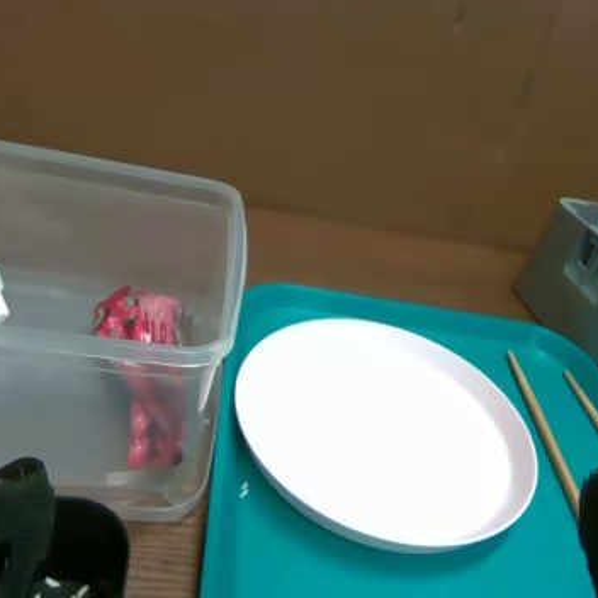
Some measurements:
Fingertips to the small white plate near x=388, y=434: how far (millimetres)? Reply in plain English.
The separation between the fingertips and the small white plate near x=388, y=434 measures 257 millimetres.

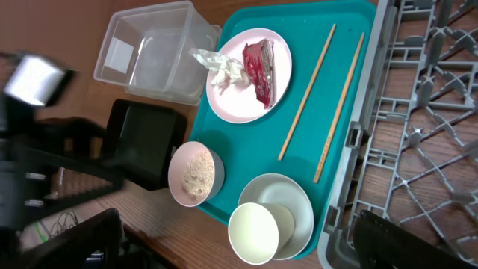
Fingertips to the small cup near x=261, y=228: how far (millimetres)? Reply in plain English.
The separation between the fingertips and the small cup near x=261, y=228 measures 241 millimetres.

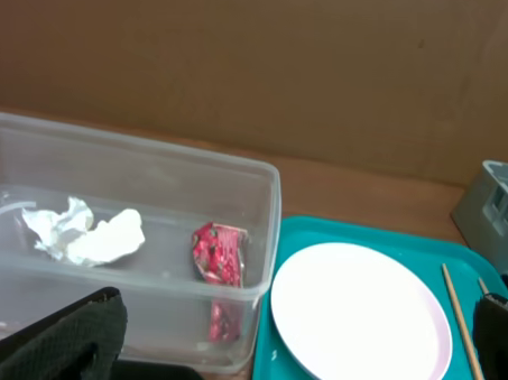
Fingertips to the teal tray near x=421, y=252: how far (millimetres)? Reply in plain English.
The separation between the fingertips and the teal tray near x=421, y=252 measures 441 millimetres.

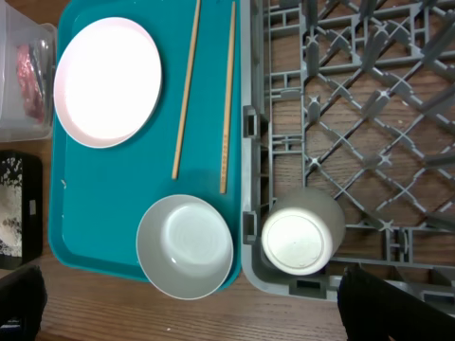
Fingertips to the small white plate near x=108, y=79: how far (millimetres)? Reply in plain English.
The separation between the fingertips and the small white plate near x=108, y=79 measures 410 millimetres.

